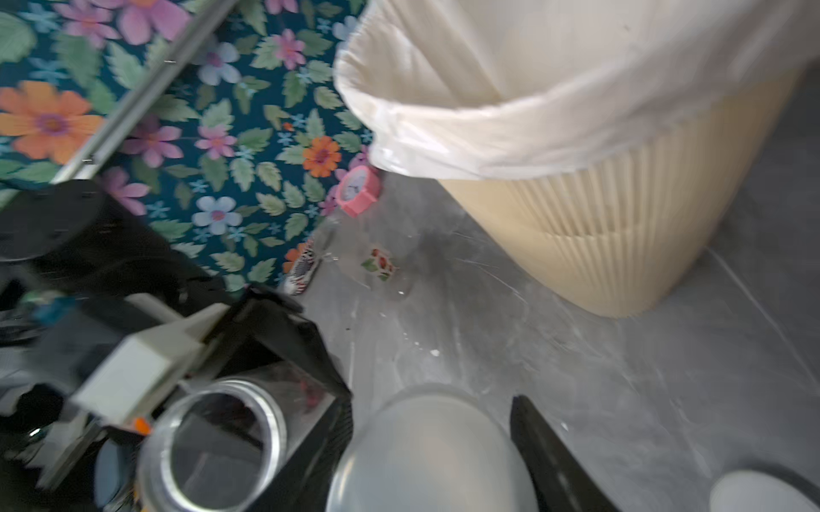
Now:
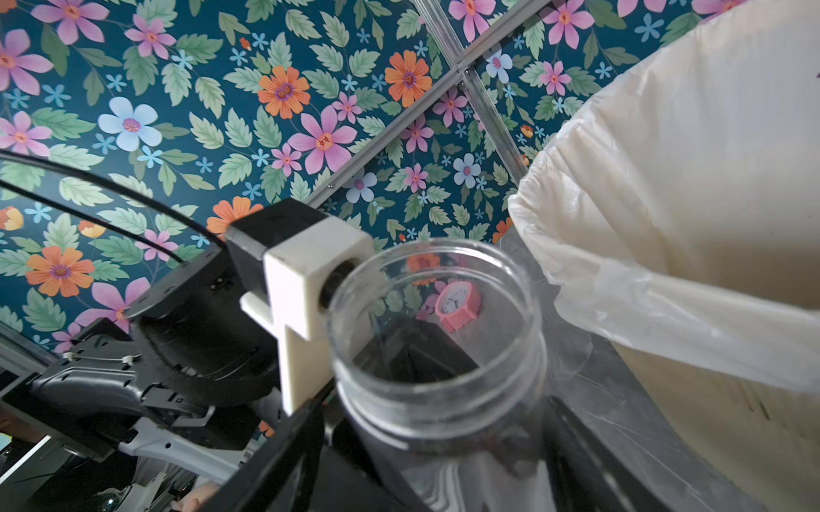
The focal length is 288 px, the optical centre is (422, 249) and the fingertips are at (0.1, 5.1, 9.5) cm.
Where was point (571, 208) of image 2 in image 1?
[405, 65]
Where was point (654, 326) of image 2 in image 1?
[413, 152]
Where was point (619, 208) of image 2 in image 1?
[456, 65]
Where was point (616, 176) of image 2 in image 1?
[451, 30]
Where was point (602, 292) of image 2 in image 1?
[379, 130]
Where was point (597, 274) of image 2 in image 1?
[375, 115]
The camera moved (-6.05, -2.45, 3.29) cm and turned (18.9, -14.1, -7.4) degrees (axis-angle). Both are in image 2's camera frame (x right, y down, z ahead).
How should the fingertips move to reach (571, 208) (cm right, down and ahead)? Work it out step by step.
In image 1: (405, 65)
Lens distortion: small
With the camera's turn undone = (405, 65) rotated by (-18.9, 14.1, 7.4) degrees = (490, 180)
Parallax in x = 490 - 571 = -81 px
Pixels from centre = 490 - 422 = 68 px
Depth = (focal length * move right - pixels from centre * move ahead) / parallax = (288 * (-6.05) - 68 * 3.29) / (-81) = (-1742.4 - 223.72) / (-81) = -1966.12 / (-81) = 24.3 cm
Right of the camera ≈ 12.5 cm
Down from the camera ≈ -3.3 cm
Offset = (right, down, depth) - fingertips = (12.5, -3.3, 24.3) - (0.1, 5.1, 9.5) = (12.4, -8.4, 14.8) cm
Between the fingers? no
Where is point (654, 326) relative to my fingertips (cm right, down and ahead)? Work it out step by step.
In image 1: (413, 152)
Lens distortion: small
With the camera's turn undone = (413, 152) rotated by (-18.9, 14.1, 7.4) degrees = (490, 254)
Parallax in x = 490 - 654 = -164 px
Pixels from centre = 490 - 422 = 68 px
Depth = (focal length * move right - pixels from centre * move ahead) / parallax = (288 * (-6.05) - 68 * 3.29) / (-164) = (-1742.4 - 223.72) / (-164) = -1966.12 / (-164) = 12.0 cm
Right of the camera ≈ 9.6 cm
Down from the camera ≈ 3.0 cm
Offset = (right, down, depth) - fingertips = (9.6, 3.0, 12.0) - (0.1, 5.1, 9.5) = (9.5, -2.1, 2.5) cm
Between the fingers? no
